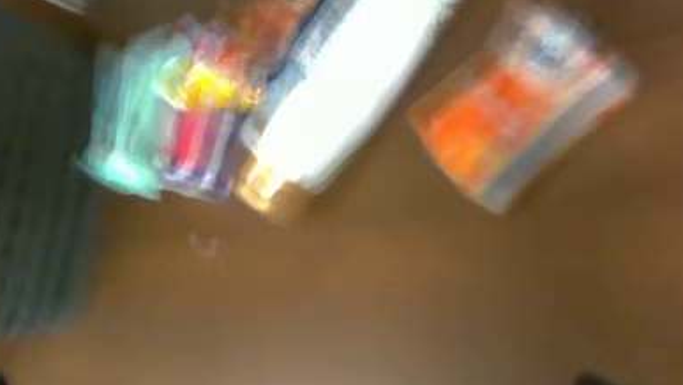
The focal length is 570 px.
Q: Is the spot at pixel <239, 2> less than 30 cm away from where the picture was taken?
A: no
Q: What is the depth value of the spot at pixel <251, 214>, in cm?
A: The depth is 42.0 cm.
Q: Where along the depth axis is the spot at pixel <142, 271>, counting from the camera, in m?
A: That's 0.532 m.
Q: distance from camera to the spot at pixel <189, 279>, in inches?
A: The camera is 18.2 in from the spot at pixel <189, 279>.
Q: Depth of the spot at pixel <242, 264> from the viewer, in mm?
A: It's about 411 mm away.
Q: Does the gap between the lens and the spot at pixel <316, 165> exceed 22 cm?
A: yes
